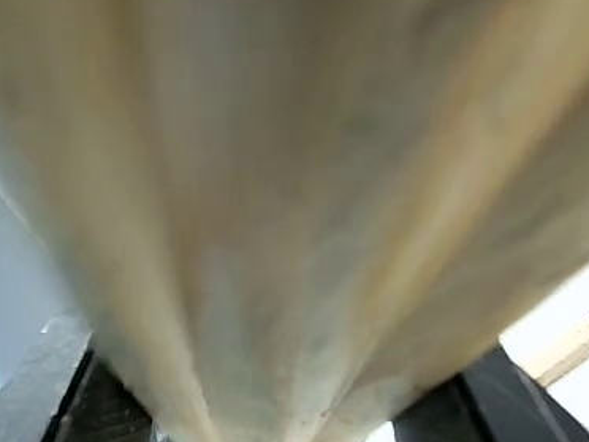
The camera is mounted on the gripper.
> The spot at pixel (x=448, y=366) and the spot at pixel (x=174, y=16): which of them is farther from the lens?
[A] the spot at pixel (x=174, y=16) [B] the spot at pixel (x=448, y=366)
B
> Find the depth of the spot at pixel (x=486, y=163).
[A] 4.6 cm [B] 2.4 cm
A
> Say how far the spot at pixel (x=186, y=122) is from the spot at pixel (x=442, y=395).
[A] 5.0 cm [B] 2.5 cm [C] 1.2 cm [D] 0.6 cm
A
